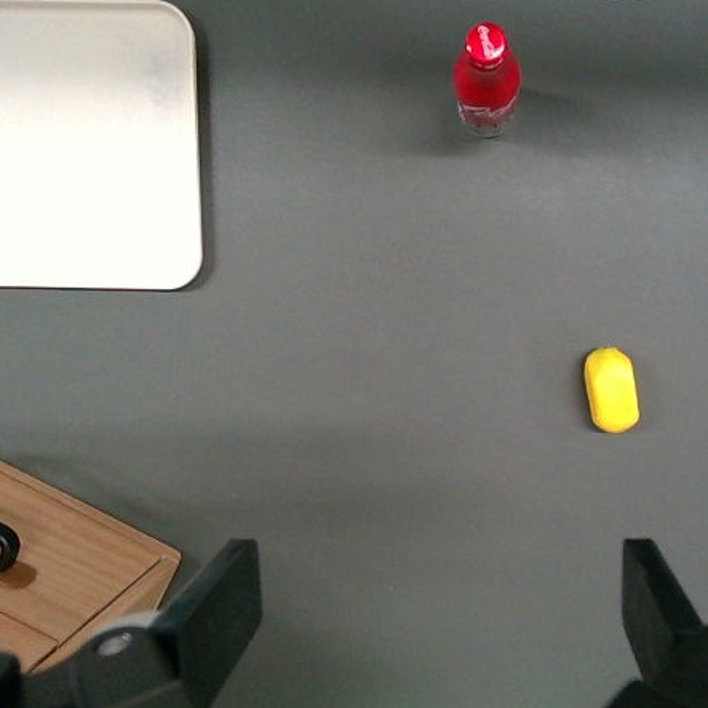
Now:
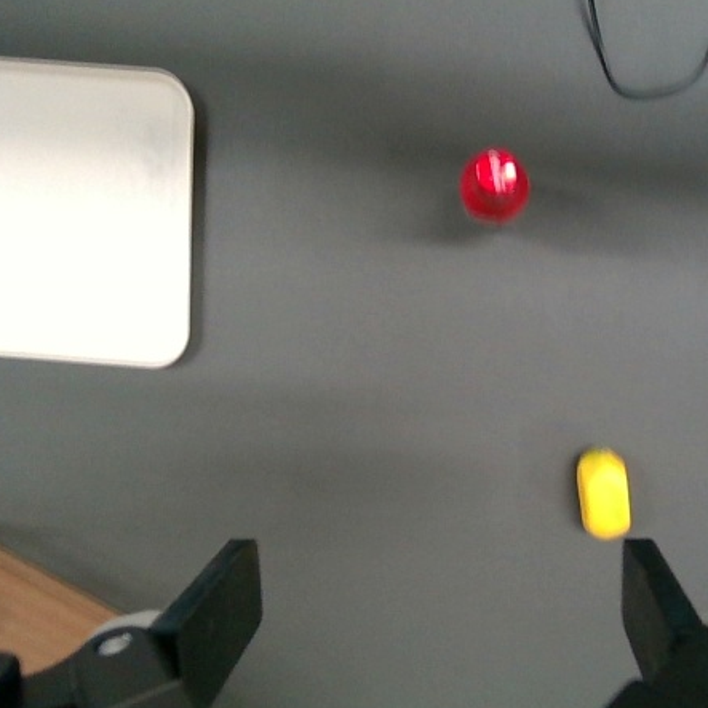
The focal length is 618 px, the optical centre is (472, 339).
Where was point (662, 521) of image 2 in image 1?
[672, 417]
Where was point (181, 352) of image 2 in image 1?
[194, 275]
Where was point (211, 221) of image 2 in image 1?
[217, 145]
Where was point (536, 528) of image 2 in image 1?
[547, 430]
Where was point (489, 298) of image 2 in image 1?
[489, 204]
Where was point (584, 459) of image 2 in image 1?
[590, 356]
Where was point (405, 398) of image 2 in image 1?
[412, 308]
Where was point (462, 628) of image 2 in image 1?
[481, 534]
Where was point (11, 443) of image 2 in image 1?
[40, 374]
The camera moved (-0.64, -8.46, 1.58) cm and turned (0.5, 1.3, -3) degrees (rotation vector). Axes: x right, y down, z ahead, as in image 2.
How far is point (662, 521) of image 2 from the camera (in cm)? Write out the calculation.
Match in image 1: (672, 417)
Lens distortion: small
Without the rotation = (672, 417) rotated by (-0.5, -1.3, 3) degrees = (652, 432)
Parallax in y = 432 - 521 = -89 px
Pixels from centre = 432 - 339 = 93 px
Depth = (focal length * move down - pixels from centre * move ahead) / parallax = (618 * (-8.46) - 93 * 1.58) / (-89) = (-5228.28 - 146.94) / (-89) = -5375.22 / (-89) = 60.4 cm
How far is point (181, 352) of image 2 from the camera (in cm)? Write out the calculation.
Match in image 1: (194, 275)
Lens distortion: small
Without the rotation = (194, 275) rotated by (-0.5, -1.3, 3) degrees = (181, 265)
Parallax in y = 265 - 352 = -87 px
Pixels from centre = 265 - 339 = -74 px
Depth = (focal length * move down - pixels from centre * move ahead) / parallax = (618 * (-8.46) - (-74) * 1.58) / (-87) = (-5228.28 - (-116.92)) / (-87) = -5111.36 / (-87) = 58.8 cm
